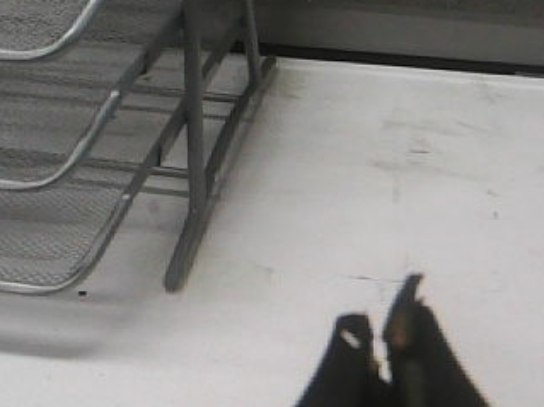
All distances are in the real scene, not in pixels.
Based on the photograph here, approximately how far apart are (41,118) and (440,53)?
32.1cm

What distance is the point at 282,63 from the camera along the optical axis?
2.339 feet

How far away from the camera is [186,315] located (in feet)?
1.556

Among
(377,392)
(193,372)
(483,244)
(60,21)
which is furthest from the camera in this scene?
(483,244)

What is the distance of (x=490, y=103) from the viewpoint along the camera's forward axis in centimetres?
65.6

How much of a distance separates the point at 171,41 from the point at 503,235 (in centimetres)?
23.7

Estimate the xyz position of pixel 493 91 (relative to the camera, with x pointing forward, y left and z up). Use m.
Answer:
(0.673, -0.182, 0.092)

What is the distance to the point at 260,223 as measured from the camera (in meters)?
0.538

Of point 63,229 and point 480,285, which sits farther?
point 63,229

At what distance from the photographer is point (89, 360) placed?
0.451m

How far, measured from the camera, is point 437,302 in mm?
477

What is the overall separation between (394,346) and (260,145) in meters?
0.514

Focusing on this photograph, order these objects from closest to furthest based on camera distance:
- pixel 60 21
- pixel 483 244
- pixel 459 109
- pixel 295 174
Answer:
1. pixel 60 21
2. pixel 483 244
3. pixel 295 174
4. pixel 459 109

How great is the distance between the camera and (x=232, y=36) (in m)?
0.610

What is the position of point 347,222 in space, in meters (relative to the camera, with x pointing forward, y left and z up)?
(0.538, -0.048, -0.012)

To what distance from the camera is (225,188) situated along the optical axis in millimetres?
571

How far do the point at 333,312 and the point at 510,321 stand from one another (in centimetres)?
9.9

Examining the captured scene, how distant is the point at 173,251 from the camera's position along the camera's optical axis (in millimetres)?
518

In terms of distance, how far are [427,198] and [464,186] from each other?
31 mm

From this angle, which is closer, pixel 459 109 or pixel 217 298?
pixel 217 298

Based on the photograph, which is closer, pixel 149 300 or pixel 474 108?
pixel 149 300

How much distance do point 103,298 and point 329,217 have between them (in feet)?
0.485

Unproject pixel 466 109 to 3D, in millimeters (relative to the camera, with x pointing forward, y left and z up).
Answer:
(649, -153, 74)
